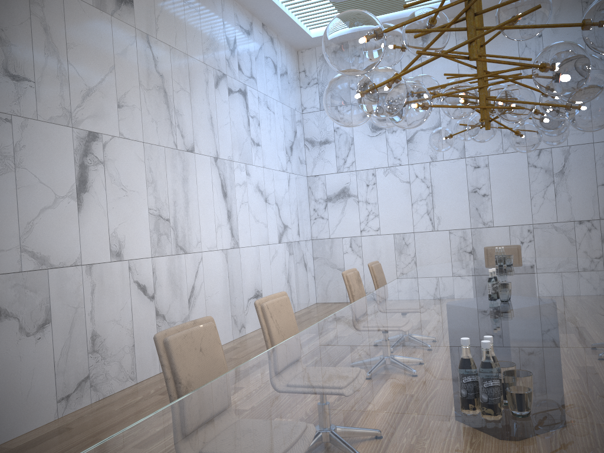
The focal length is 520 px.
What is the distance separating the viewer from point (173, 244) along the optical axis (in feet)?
19.8

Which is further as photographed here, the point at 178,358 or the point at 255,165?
the point at 255,165

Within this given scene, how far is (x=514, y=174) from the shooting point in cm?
895

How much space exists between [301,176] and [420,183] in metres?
2.24

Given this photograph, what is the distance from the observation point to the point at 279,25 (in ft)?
29.6

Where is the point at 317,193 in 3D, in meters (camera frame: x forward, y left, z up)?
(10.25, -0.31, 0.64)

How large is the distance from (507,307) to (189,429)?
92.4 inches

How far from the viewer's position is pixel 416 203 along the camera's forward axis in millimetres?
9555

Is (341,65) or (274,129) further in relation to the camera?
(274,129)

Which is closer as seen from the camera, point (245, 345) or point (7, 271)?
point (7, 271)

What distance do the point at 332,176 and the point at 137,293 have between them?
5.53 metres

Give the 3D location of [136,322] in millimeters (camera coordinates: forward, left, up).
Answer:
(5341, 1689, -985)

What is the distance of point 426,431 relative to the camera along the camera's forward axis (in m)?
1.39

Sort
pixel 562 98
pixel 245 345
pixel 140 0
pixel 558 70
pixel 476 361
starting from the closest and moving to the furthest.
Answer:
pixel 476 361
pixel 558 70
pixel 562 98
pixel 140 0
pixel 245 345

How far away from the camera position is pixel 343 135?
1004cm

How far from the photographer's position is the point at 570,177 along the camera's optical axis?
8.64 m

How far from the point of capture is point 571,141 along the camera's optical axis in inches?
340

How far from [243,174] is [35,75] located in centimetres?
369

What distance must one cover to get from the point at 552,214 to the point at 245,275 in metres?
5.21

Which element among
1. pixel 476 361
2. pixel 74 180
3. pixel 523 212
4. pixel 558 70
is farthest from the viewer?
pixel 523 212

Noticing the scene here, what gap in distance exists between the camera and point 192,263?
6366mm

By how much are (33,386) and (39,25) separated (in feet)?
9.85

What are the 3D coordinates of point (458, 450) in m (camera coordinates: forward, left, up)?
(1.26, -0.38, -0.54)
